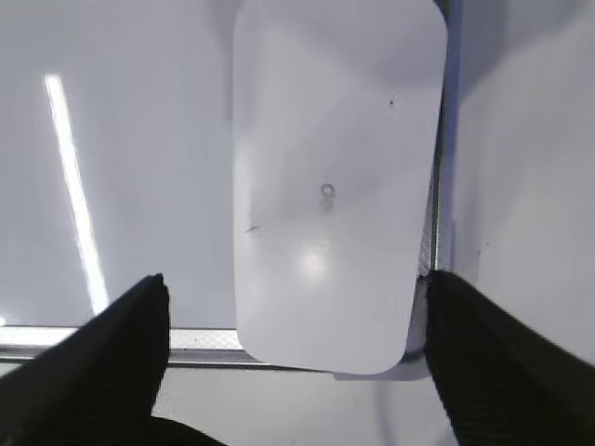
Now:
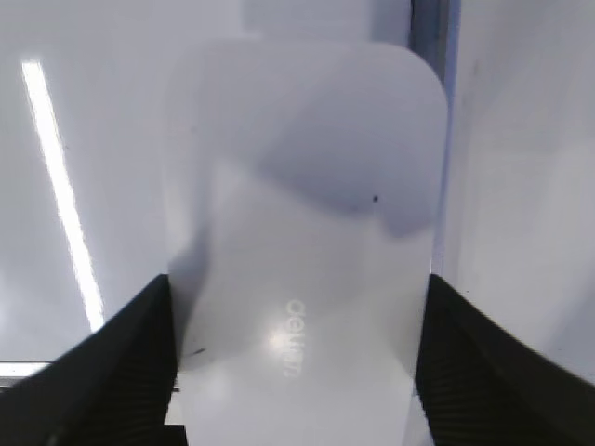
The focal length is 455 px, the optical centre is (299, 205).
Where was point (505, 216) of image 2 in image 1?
[542, 144]
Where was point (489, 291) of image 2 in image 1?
[520, 247]
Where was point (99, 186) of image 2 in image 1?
[32, 98]
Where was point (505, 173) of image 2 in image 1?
[542, 82]
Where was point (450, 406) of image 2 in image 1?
on the gripper
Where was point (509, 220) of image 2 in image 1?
[548, 149]
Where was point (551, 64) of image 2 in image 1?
out of view
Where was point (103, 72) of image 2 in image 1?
out of view
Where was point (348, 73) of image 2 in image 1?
out of view
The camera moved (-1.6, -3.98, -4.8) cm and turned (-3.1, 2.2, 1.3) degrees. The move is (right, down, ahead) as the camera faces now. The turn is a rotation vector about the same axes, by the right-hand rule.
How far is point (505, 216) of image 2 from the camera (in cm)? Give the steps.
Same point in image 1: (542, 144)
Lens distortion: small
With the camera's turn undone = (542, 144) rotated by (3.1, -2.2, -1.3) degrees = (520, 115)
Parallax in y = 115 - 216 = -101 px
Pixels from centre = 115 - 205 = -90 px
Depth = (focal length * move down - pixels from centre * move ahead) / parallax = (455 * (-3.98) - (-90) * (-4.8)) / (-101) = (-1810.9 - 432) / (-101) = -2242.9 / (-101) = 22.2 cm
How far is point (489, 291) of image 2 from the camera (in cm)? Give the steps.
Same point in image 1: (520, 247)
Lens distortion: small
With the camera's turn undone = (520, 247) rotated by (3.1, -2.2, -1.3) degrees = (499, 217)
Parallax in y = 217 - 291 = -74 px
Pixels from centre = 217 - 205 = 12 px
Depth = (focal length * move down - pixels from centre * move ahead) / parallax = (455 * (-3.98) - 12 * (-4.8)) / (-74) = (-1810.9 - (-57.6)) / (-74) = -1753.3 / (-74) = 23.7 cm
